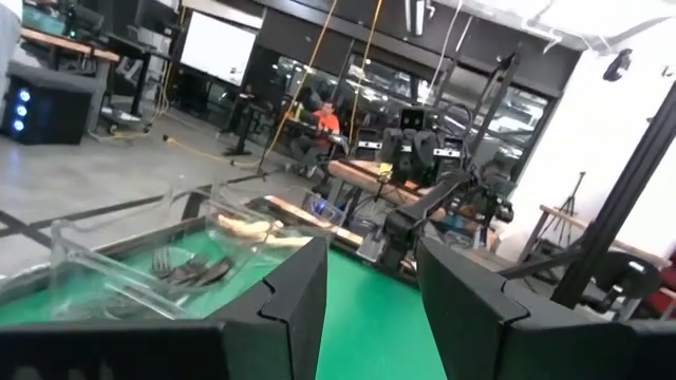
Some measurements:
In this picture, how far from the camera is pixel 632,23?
It's roughly 3.70 metres from the lens.

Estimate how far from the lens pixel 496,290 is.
It's 0.07 metres away.

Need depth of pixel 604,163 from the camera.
Pixel 604,163 sits about 4.12 metres away.

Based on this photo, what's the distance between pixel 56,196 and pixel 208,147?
Looks like 2.35 metres.

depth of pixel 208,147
Depth: 4.36 metres.

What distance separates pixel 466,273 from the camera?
0.08 metres, roughly.

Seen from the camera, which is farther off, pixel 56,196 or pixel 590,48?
It would be pixel 590,48.

